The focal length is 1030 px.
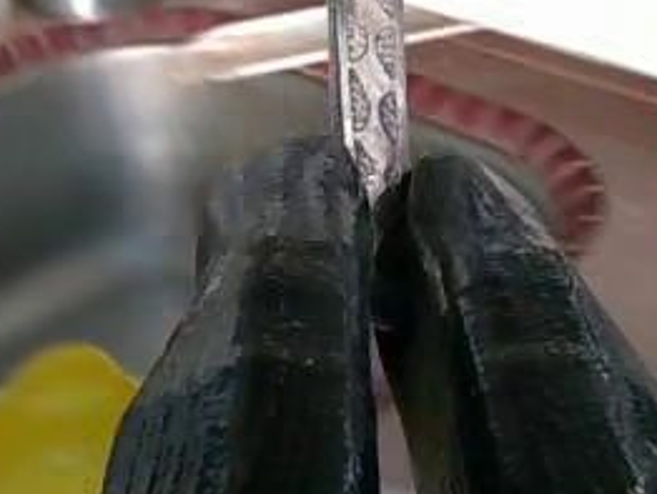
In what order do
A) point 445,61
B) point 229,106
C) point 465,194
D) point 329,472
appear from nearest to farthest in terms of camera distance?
point 329,472
point 465,194
point 445,61
point 229,106

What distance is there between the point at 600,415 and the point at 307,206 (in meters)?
0.03

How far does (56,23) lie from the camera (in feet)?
1.90

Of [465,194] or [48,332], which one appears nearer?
[465,194]

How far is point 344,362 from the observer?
0.07 metres

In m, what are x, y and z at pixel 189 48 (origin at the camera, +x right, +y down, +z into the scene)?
(-0.075, -0.105, 0.522)

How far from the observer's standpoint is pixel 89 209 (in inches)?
24.33

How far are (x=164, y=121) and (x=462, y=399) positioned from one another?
0.55m

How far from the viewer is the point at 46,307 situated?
601 mm

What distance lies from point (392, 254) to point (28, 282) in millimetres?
539

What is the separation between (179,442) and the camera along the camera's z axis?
0.208 ft

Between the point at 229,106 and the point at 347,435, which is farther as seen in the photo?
the point at 229,106

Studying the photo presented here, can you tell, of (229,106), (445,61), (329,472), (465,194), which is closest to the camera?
(329,472)

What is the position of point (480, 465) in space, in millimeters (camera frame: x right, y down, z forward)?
(9, 13, 66)

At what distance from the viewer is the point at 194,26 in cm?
58.1

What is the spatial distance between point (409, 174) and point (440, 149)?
1.272ft

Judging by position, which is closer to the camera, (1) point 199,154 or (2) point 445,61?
(2) point 445,61

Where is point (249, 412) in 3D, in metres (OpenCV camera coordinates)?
(-0.005, 0.010, 0.062)

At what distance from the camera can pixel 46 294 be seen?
0.60 meters

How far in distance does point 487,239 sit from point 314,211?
0.046 feet

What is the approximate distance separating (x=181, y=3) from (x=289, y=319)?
558mm

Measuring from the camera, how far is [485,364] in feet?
0.23

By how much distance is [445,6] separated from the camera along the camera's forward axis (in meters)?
0.45
